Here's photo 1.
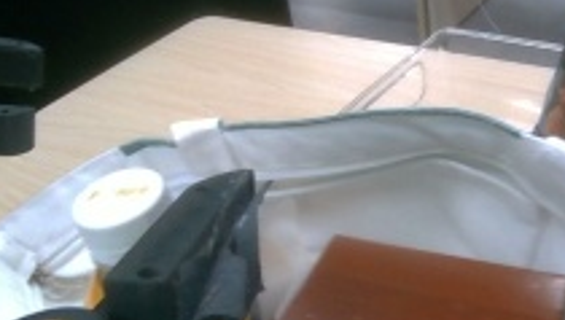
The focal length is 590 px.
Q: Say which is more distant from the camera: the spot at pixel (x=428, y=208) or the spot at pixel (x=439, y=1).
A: spot at pixel (x=439, y=1)
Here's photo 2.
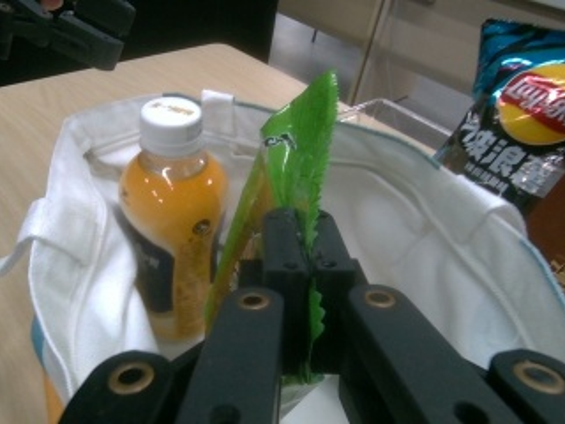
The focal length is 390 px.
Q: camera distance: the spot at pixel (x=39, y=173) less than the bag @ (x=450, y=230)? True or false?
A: false
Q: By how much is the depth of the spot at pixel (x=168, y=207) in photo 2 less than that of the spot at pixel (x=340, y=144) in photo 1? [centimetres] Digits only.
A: 4.8
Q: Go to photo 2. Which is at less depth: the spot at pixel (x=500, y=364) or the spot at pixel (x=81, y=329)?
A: spot at pixel (x=500, y=364)
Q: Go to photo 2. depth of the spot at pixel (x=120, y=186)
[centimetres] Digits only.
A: 19.9
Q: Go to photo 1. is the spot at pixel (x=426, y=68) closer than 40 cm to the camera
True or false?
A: false
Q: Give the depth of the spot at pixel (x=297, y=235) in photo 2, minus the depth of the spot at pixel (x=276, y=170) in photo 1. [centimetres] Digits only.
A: -17.9
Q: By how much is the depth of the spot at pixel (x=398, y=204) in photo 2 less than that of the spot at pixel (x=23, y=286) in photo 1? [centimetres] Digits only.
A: 4.1
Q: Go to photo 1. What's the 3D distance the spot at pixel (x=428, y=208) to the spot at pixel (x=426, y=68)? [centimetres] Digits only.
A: 29.9
